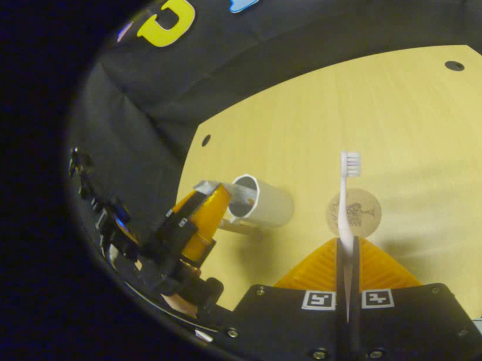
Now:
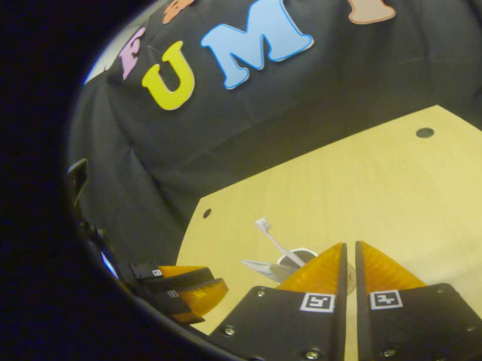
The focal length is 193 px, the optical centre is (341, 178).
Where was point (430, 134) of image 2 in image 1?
[459, 68]
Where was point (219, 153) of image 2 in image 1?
[222, 77]
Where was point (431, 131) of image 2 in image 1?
[461, 66]
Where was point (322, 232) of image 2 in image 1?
[336, 153]
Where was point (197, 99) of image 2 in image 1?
[197, 28]
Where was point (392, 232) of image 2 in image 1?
[414, 160]
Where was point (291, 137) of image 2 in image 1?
[303, 55]
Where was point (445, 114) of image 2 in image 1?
[475, 55]
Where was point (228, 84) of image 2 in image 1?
[234, 9]
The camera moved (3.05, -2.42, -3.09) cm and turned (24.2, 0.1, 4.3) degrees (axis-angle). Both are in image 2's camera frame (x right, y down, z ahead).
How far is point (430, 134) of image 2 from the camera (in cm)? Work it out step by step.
Same point in image 1: (459, 68)
Lens distortion: too large to triangulate
Depth: about 45.4 cm
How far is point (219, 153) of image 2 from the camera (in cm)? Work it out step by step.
Same point in image 1: (222, 77)
Lens distortion: too large to triangulate
Depth: about 60.6 cm
